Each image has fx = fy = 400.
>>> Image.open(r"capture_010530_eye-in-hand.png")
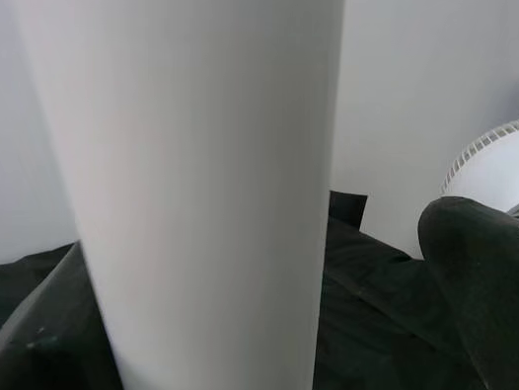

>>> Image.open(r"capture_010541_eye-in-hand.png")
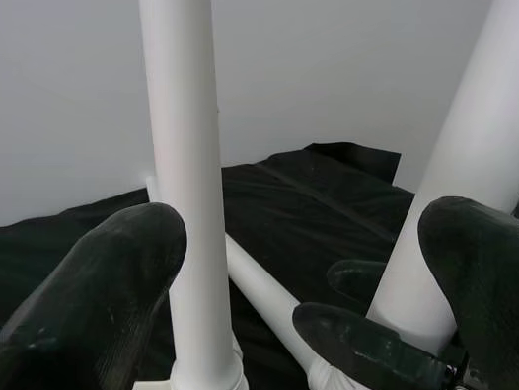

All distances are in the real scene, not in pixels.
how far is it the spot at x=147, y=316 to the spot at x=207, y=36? 0.155 m
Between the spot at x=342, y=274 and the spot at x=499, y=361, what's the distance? 0.189 m
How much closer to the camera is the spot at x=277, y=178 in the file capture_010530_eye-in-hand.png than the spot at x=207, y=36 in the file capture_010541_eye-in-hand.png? 0.142 m
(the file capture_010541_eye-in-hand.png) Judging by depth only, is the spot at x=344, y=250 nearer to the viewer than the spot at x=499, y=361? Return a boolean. false
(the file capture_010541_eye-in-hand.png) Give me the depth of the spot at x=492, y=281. 0.071 m
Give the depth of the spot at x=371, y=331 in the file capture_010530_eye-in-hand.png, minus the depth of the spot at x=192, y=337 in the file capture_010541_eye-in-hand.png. 0.157 m
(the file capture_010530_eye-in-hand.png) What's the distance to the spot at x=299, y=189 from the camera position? 0.055 m
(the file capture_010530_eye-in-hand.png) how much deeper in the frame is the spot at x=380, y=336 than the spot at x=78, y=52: 0.356 m
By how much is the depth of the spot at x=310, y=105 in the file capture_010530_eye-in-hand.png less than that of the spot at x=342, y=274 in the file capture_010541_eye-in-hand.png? 0.207 m
